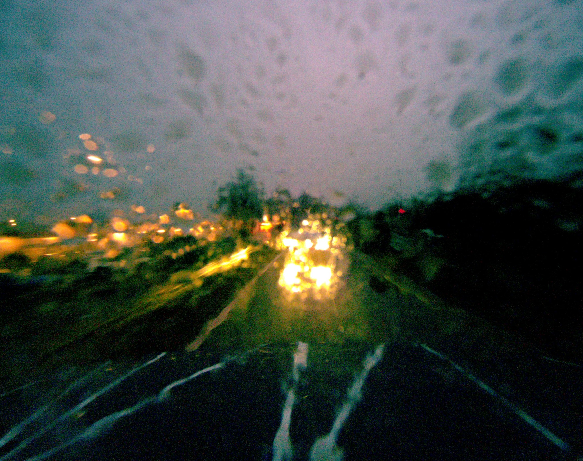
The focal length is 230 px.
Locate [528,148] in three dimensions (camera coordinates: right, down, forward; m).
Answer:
(3.35, -1.15, 3.09)

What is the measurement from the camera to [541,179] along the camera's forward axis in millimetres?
2926

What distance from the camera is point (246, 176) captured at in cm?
1985

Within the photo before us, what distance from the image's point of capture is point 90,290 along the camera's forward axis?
14.4 m

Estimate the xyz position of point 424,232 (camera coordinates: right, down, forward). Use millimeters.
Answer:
(13943, 248, 23700)

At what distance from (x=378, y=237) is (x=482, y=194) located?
7.78 m

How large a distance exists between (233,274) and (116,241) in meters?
45.7

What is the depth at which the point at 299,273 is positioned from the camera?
36.4ft

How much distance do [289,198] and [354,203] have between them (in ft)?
43.3

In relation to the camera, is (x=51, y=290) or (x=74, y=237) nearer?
(x=51, y=290)

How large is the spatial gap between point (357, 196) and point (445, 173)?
1555 cm

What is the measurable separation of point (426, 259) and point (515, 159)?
142 inches

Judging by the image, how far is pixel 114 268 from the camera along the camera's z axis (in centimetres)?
1920

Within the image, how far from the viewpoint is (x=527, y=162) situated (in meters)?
3.07

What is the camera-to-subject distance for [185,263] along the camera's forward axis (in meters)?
23.3

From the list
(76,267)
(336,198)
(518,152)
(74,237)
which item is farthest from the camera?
(336,198)

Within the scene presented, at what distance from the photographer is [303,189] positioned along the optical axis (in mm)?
43956

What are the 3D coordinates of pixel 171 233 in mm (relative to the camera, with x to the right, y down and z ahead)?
(-27891, 631, 56729)

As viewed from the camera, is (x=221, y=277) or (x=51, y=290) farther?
(x=51, y=290)

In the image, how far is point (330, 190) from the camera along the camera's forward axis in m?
61.5

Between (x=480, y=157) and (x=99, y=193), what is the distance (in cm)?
1993

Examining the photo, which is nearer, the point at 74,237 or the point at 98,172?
the point at 98,172

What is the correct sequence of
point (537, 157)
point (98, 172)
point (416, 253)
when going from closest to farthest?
point (537, 157), point (416, 253), point (98, 172)
